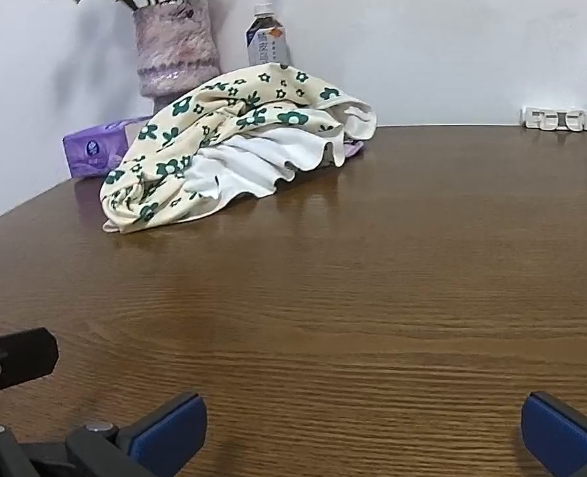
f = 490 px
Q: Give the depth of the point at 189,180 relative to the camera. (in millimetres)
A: 477
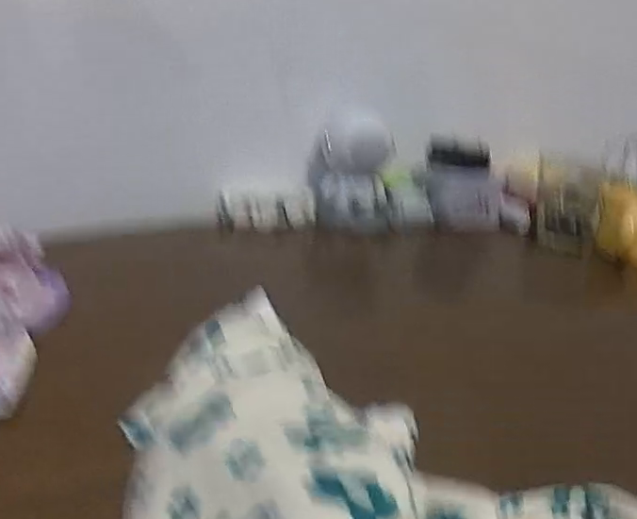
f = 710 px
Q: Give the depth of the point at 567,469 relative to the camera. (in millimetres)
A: 383
